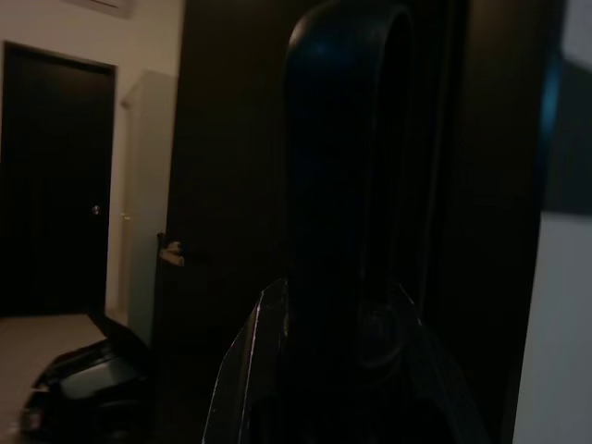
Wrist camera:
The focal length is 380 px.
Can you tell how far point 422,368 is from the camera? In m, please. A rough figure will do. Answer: ~0.07 m
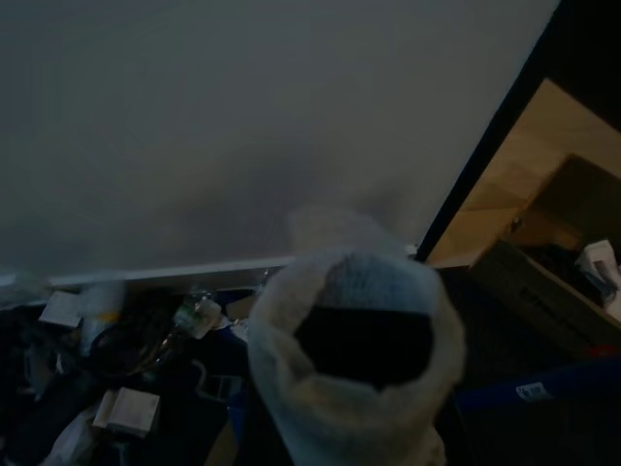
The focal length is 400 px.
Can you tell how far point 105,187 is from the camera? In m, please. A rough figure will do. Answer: ~0.48 m
